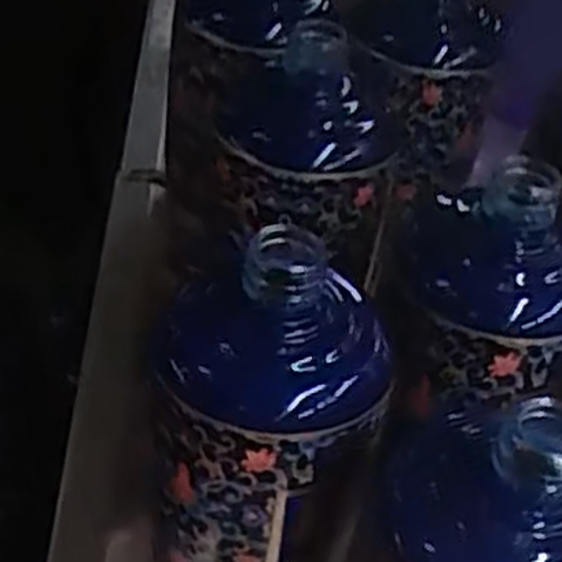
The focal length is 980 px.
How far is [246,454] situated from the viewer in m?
0.300

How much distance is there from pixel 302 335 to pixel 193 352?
38 millimetres

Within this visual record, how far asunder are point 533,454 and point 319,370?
7.6cm

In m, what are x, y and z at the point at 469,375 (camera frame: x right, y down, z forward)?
(0.068, 0.035, 0.353)

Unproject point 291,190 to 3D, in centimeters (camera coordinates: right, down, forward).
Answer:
(0.4, -3.6, 40.9)

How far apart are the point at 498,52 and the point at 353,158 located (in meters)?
0.129

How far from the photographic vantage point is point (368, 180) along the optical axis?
0.416m

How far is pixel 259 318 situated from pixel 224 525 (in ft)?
0.247

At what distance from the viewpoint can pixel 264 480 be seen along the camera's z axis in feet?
1.005

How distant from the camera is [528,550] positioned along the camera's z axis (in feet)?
0.840

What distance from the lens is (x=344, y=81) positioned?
42.2 centimetres

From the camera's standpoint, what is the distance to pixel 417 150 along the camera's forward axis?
0.510m

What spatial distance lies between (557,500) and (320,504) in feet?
0.328

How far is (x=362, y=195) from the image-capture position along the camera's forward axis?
1.372 feet

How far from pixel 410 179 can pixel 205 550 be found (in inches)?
9.75

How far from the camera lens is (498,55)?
500 mm

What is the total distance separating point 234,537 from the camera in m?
0.328

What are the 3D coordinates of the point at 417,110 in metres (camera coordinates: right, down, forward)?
(0.066, -0.081, 0.497)
